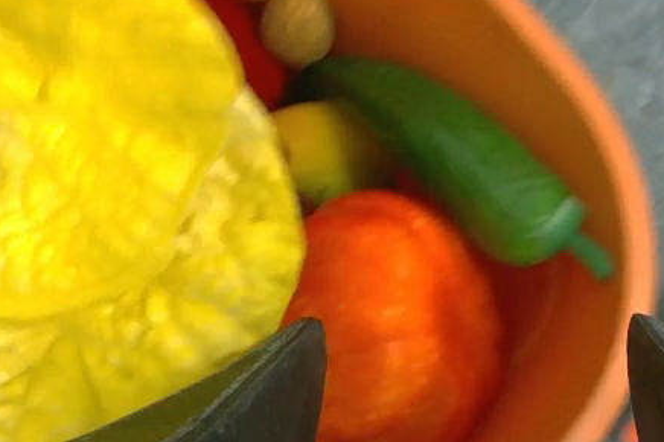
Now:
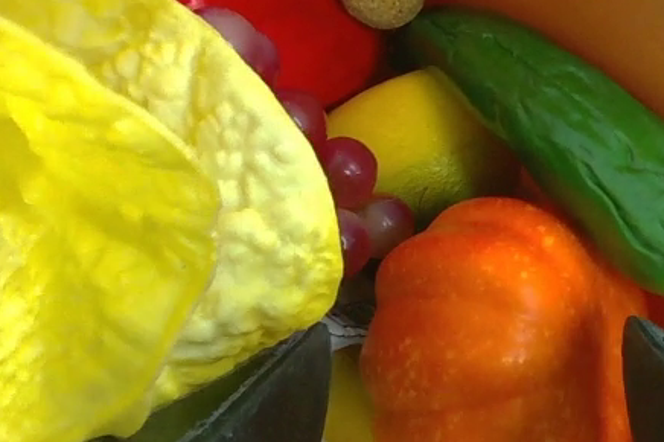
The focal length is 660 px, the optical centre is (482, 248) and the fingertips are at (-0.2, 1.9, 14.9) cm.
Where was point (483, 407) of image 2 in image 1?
[367, 350]
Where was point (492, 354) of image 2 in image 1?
[375, 306]
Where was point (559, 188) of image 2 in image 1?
[433, 181]
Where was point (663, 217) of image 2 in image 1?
[513, 194]
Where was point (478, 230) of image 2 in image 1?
[362, 214]
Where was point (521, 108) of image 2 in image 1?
[409, 122]
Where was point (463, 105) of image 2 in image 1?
[361, 124]
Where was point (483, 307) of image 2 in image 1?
[366, 271]
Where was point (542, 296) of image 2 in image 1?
[414, 263]
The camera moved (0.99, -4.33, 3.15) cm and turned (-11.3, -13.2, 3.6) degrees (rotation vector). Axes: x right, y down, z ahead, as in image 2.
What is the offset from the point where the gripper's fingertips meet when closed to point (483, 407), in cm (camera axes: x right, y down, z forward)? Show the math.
Same point in image 1: (367, 350)
Lens distortion: small
Corrected for the turn = (367, 350) rotated by (11.3, 13.2, -3.6) degrees = (523, 220)
Disparity in y = 220 - 407 = -187 px
Pixels from centre = 220 - 248 = -28 px
Depth = (focal length * move down - pixels from centre * move ahead) / disparity = (660 * (-4.33) - (-28) * 3.15) / (-187) = (-2857.8 - (-88.2)) / (-187) = -2769.6 / (-187) = 14.8 cm
Right of the camera = (x - centre x) * depth / focal length = (483 - 482) * 14.8 / 660 = 0.0 cm
Down from the camera = (y - centre y) * depth / focal length = (407 - 248) * 14.8 / 660 = 3.6 cm
From the fingertips = (right, down, depth) - fingertips = (0.0, 3.6, 14.8) - (-0.2, 1.9, 14.9) = (0.2, 1.7, -0.1) cm
Between the fingers? yes
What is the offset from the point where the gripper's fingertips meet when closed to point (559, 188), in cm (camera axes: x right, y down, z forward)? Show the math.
Same point in image 1: (433, 181)
Lens distortion: small
Corrected for the turn = (433, 181) rotated by (11.3, 13.2, -3.6) degrees = (579, 42)
Disparity in y = 42 - 188 = -146 px
Pixels from centre = 42 - 248 = -206 px
Depth = (focal length * move down - pixels from centre * move ahead) / disparity = (660 * (-4.33) - (-206) * 3.15) / (-146) = (-2857.8 - (-648.9)) / (-146) = -2208.9 / (-146) = 15.1 cm
Right of the camera = (x - centre x) * depth / focal length = (559 - 482) * 15.1 / 660 = 1.8 cm
Down from the camera = (y - centre y) * depth / focal length = (188 - 248) * 15.1 / 660 = -1.4 cm
From the fingertips = (right, down, depth) - fingertips = (1.8, -1.4, 15.1) - (-0.2, 1.9, 14.9) = (2.0, -3.3, 0.2) cm
Between the fingers? no
